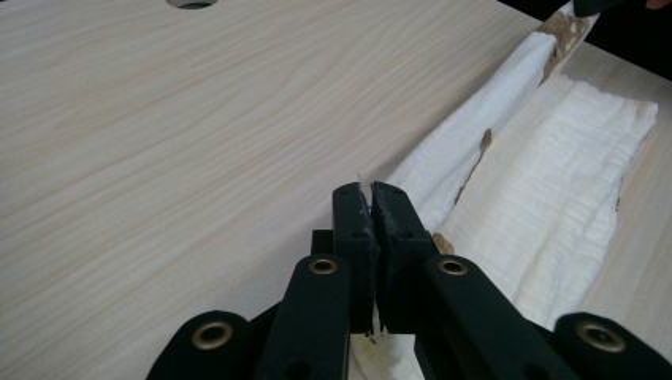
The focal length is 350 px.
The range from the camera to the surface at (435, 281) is 6.9 cm.
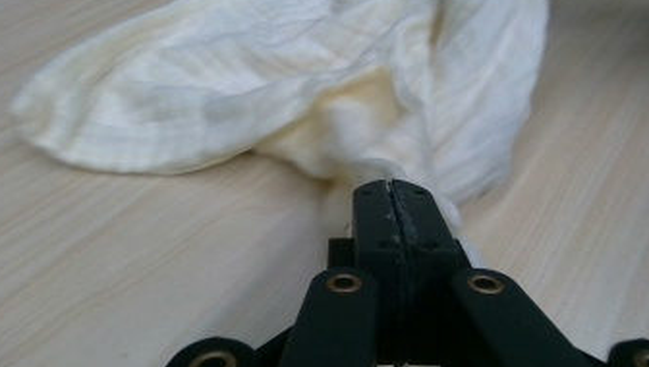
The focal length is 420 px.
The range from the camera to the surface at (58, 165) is 19.5 cm.
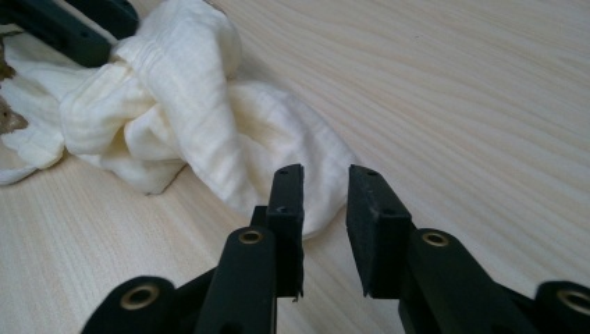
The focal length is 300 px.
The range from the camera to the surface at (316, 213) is 11.9 cm.
